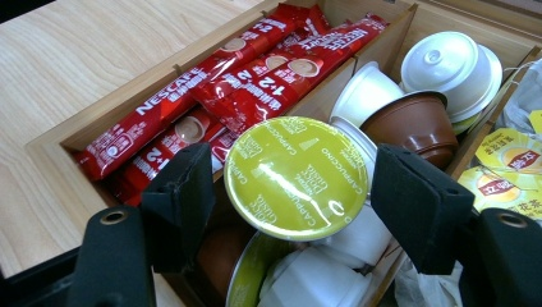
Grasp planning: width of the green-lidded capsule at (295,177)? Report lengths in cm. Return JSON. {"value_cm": 4.6}
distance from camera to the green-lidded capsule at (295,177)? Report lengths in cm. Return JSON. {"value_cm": 8.7}
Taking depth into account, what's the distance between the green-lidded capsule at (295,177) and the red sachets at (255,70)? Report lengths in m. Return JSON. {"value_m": 0.079}
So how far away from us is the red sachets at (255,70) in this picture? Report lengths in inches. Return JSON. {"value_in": 5.7}
